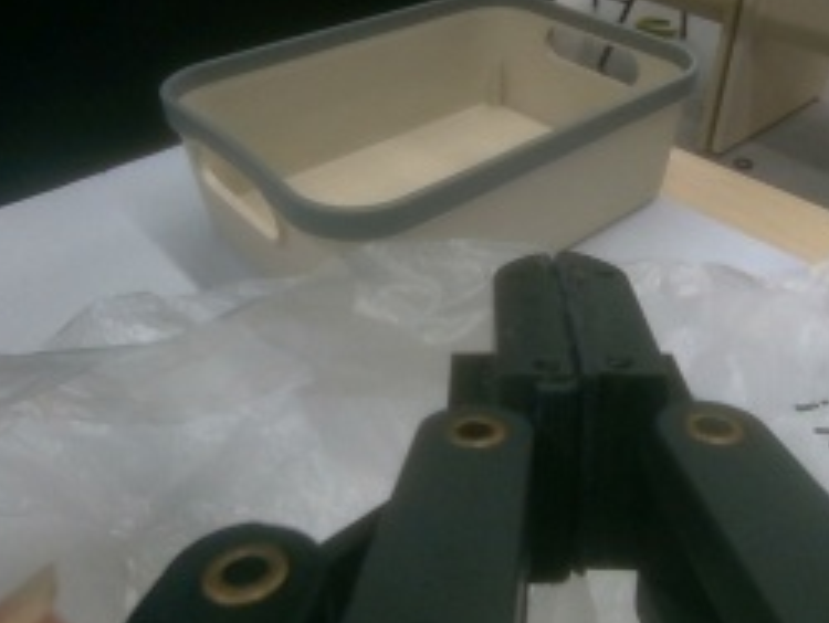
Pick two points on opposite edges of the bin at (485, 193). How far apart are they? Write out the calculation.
Actual size: about 27.0 cm
Edges: (188, 148), (680, 104)
Apparent size = sqrt((680 - 188)^2 + (148 - 104)^2) = 494 px
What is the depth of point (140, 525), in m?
0.270
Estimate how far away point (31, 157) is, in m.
0.687
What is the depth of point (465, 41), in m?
0.529
